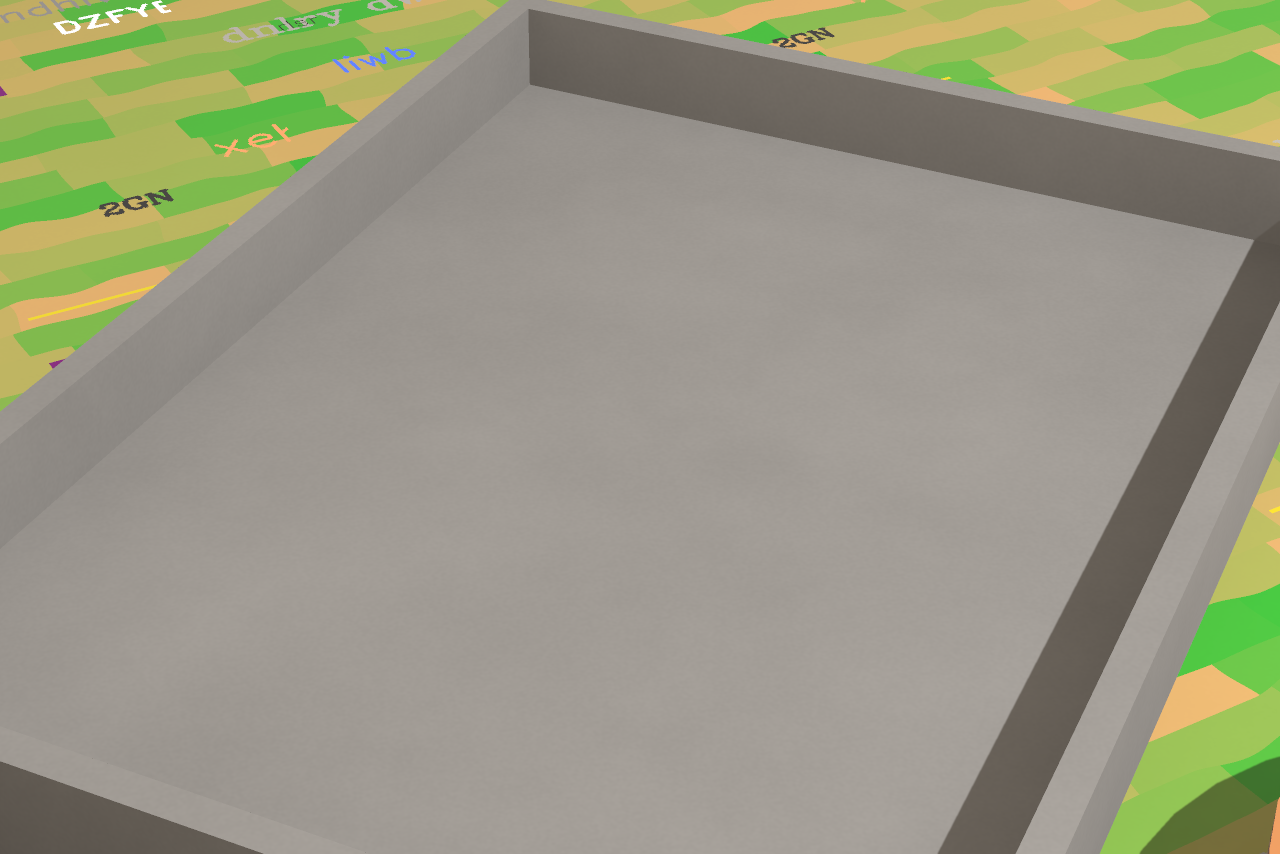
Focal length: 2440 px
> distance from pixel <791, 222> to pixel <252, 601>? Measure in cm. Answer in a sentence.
That's roughly 15 cm.
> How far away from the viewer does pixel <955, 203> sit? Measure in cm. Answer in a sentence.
Its depth is about 49 cm.
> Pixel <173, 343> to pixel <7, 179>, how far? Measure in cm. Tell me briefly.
Best guess: 10 cm.
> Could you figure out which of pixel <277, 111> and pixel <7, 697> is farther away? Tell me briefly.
Farther: pixel <277, 111>
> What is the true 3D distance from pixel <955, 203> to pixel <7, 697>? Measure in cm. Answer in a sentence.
I get 22 cm.
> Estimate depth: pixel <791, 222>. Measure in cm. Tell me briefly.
Somewhere near 48 cm.
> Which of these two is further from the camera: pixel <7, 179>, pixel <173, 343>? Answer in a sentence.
Pixel <7, 179> is deeper.
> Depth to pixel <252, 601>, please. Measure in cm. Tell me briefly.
Estimated at 38 cm.
